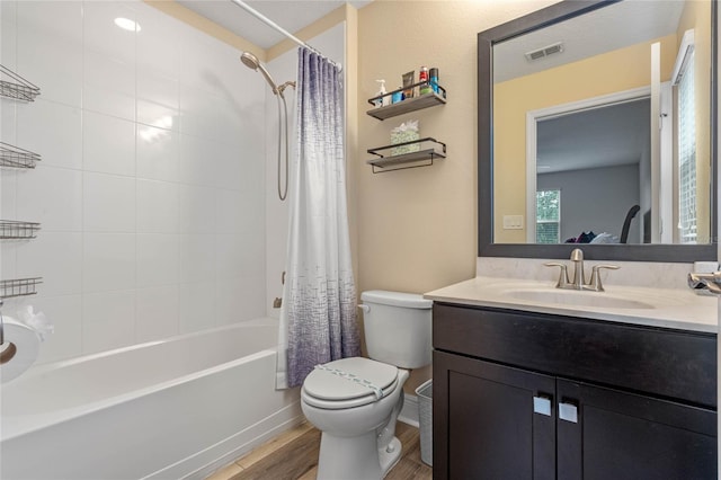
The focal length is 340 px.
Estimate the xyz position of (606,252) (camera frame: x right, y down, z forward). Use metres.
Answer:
(0.97, 0.05, 1.32)

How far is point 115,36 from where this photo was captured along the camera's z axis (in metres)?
1.79

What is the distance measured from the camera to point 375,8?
202 centimetres

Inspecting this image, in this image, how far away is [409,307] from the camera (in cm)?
160

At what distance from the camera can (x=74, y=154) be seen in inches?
65.5

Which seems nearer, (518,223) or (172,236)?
(518,223)

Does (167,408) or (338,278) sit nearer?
(167,408)

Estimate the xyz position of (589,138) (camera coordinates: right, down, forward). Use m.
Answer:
(0.94, -0.42, 1.38)

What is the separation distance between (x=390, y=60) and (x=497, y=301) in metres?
1.55

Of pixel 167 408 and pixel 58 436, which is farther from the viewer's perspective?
pixel 167 408

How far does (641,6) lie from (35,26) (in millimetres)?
2581

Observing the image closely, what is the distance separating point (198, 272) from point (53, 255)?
71 cm

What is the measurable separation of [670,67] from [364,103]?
1.42 meters

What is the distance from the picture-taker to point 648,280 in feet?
4.05

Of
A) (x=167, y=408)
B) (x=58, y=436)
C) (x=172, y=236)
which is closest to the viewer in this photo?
(x=58, y=436)

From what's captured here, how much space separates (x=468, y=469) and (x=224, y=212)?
6.51ft

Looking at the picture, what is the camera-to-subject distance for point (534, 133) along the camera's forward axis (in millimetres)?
1505

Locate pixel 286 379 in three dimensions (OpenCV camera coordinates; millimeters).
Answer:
(-393, 741, 1791)

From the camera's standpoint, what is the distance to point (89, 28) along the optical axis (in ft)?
5.60

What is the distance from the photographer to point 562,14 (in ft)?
4.63

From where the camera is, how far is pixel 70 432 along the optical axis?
1124 millimetres

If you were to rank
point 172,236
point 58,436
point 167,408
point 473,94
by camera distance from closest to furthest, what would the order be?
point 58,436 < point 167,408 < point 473,94 < point 172,236

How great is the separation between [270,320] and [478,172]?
1.75m
